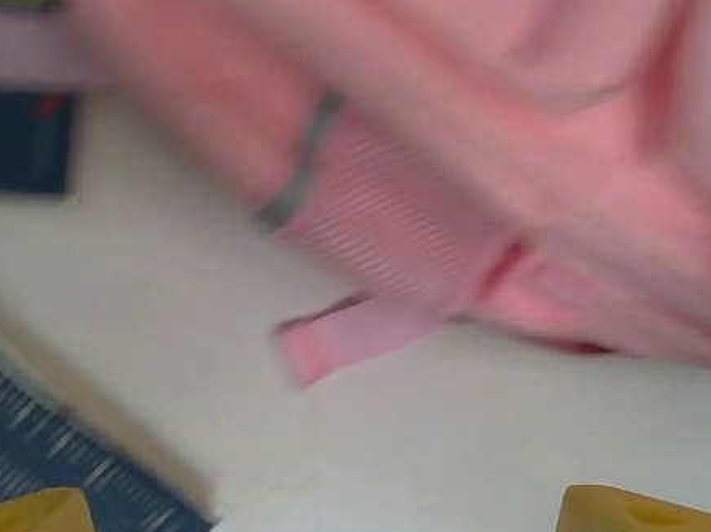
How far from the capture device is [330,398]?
0.909ft

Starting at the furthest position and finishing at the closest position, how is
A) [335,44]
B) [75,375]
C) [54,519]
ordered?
[75,375] → [335,44] → [54,519]

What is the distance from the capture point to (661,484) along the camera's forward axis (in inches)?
13.33

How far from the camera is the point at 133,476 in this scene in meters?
0.231

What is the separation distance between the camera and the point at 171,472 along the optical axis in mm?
251

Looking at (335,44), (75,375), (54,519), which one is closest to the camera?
(54,519)

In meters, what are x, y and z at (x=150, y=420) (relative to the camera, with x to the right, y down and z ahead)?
(-0.082, 0.062, 0.250)

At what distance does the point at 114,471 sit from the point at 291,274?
0.344 feet

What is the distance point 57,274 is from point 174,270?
0.045m

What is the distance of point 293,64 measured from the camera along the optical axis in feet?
0.655

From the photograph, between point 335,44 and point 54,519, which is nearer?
point 54,519

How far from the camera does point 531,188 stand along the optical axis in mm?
213

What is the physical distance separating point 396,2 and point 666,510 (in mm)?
150

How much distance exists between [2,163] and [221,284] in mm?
95

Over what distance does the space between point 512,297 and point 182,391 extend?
135 mm

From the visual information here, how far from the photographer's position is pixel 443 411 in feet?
0.973

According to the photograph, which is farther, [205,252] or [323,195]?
[205,252]

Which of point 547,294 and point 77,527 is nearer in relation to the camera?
point 77,527

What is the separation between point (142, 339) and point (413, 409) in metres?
0.124

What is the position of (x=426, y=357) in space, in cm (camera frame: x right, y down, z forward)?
(3.2, 4.2, 29.4)

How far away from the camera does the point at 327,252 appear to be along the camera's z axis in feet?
0.733

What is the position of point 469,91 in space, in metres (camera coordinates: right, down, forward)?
(0.035, -0.054, 0.203)

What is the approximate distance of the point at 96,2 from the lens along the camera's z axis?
19.0 cm
